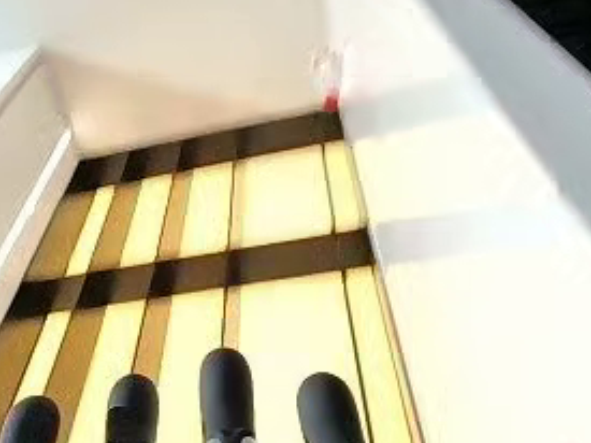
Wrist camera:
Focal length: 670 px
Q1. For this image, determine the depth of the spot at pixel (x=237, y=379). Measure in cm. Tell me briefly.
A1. The camera sees the spot at pixel (x=237, y=379) at a depth of 15.5 centimeters.

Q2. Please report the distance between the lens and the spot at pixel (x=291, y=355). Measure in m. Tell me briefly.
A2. The range from the camera to the spot at pixel (x=291, y=355) is 1.081 meters.

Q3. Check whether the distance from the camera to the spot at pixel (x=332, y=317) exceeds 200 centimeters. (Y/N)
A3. N

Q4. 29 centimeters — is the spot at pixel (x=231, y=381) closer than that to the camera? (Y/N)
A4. Y

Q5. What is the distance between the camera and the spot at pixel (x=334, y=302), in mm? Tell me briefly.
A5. Looking through the camera, the spot at pixel (x=334, y=302) is about 1174 millimeters away.

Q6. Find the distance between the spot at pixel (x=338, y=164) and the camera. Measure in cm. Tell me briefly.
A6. The distance between the lens and the spot at pixel (x=338, y=164) is 160.9 centimeters.

